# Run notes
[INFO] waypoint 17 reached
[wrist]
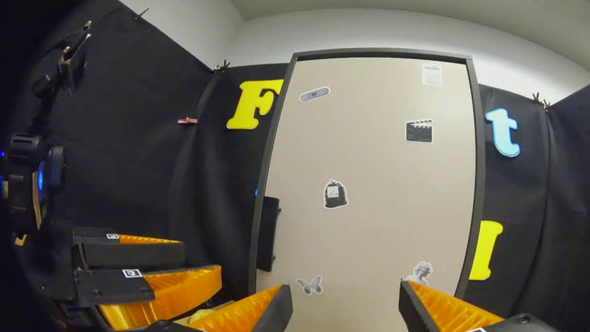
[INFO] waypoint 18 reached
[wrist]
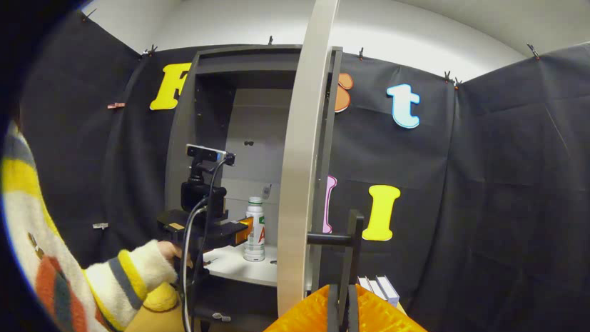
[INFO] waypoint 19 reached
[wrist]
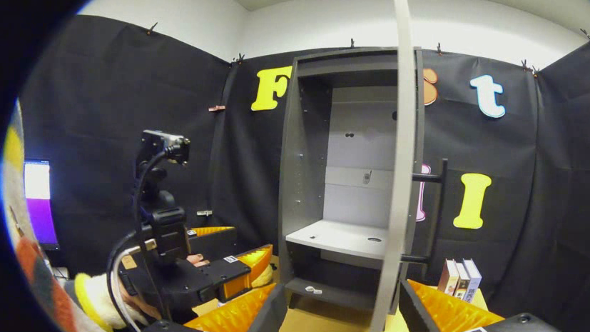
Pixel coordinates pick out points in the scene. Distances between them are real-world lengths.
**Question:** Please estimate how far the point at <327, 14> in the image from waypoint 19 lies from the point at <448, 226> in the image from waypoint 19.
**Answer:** 159.9 cm.

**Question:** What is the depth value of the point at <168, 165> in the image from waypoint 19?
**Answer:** 104.0 cm.

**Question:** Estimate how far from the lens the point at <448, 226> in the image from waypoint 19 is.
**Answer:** 80.9 cm.

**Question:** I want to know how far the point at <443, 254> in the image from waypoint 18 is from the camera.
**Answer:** 83.7 cm.

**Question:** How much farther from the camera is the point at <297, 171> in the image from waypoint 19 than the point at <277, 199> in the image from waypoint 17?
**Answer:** 31.4 cm.

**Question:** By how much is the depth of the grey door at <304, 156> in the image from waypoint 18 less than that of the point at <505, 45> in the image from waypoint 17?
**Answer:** 65.4 cm.

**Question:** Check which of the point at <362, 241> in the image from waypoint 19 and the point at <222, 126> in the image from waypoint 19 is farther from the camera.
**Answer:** The point at <222, 126> in the image from waypoint 19.

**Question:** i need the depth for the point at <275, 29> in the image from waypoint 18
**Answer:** 105.9 cm.

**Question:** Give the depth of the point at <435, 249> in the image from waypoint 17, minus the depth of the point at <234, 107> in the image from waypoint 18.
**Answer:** -52.0 cm.

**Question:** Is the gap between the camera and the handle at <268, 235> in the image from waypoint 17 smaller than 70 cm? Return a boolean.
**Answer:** True

